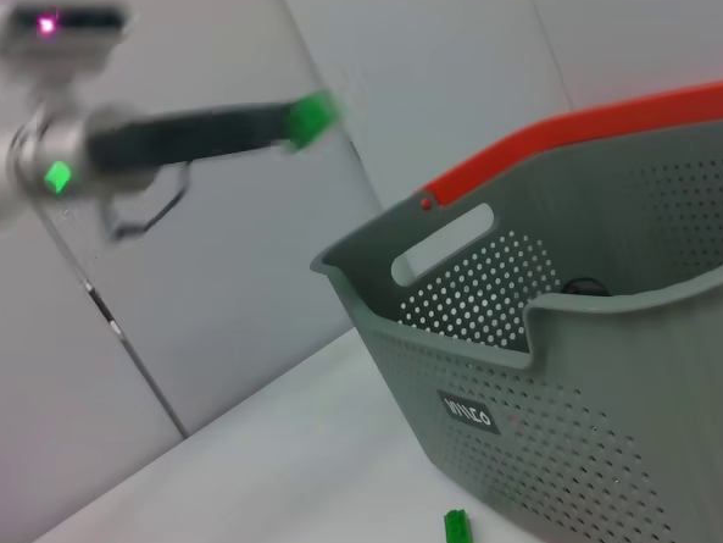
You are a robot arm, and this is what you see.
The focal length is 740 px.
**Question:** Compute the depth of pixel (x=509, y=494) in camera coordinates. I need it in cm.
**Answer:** I'd say 46 cm.

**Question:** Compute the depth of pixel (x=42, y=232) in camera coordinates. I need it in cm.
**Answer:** I'd say 85 cm.

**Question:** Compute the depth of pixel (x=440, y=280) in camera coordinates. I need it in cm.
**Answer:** I'd say 63 cm.

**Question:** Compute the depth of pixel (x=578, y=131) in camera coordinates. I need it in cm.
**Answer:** I'd say 60 cm.

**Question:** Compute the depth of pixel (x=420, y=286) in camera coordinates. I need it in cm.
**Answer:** I'd say 62 cm.

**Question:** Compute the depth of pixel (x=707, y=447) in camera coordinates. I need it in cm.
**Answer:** I'd say 30 cm.

